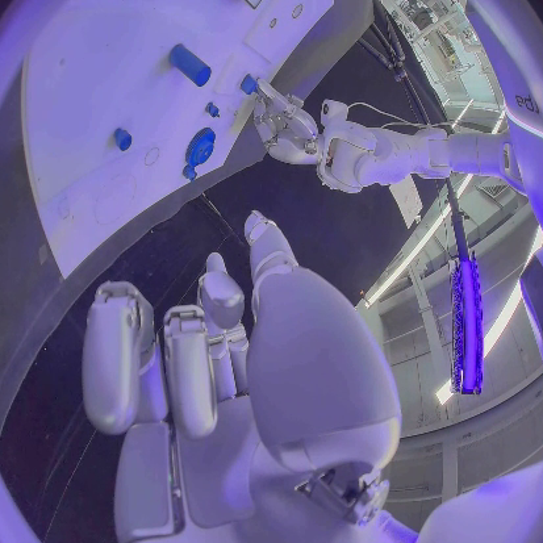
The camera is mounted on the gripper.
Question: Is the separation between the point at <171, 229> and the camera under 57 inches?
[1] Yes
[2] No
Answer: [1]

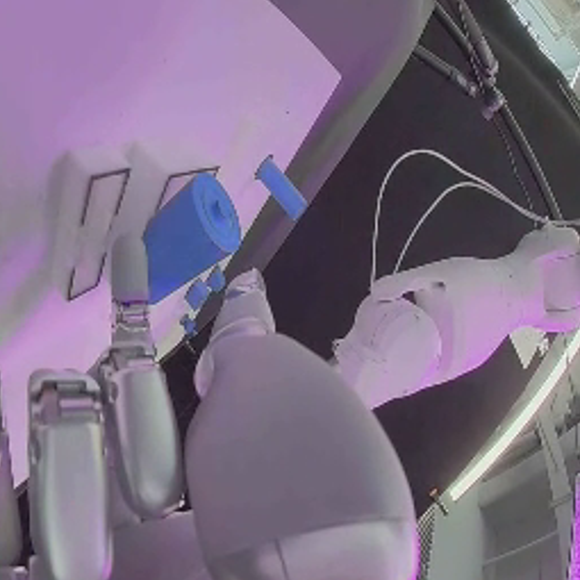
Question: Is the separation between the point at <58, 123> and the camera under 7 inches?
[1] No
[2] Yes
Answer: [2]

